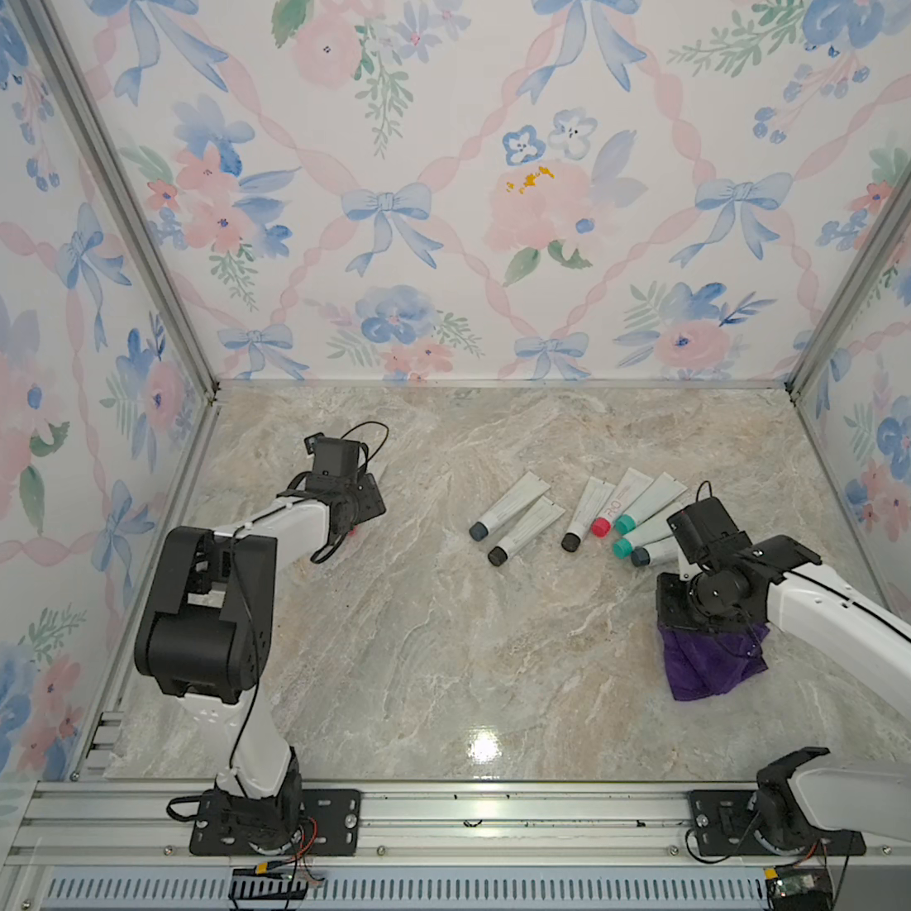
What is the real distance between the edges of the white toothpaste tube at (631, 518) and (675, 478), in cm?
12.7
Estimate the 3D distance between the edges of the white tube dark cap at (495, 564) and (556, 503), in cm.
15.7
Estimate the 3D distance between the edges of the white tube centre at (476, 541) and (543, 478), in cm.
17.4
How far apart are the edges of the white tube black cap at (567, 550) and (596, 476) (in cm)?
15.9
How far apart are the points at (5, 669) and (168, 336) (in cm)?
61.5
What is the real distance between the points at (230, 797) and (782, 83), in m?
1.117
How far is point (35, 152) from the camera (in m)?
0.781
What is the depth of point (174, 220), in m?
0.992
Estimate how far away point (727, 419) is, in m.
1.181
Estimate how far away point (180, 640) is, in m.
0.497
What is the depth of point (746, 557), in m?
0.613
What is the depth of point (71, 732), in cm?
85.5
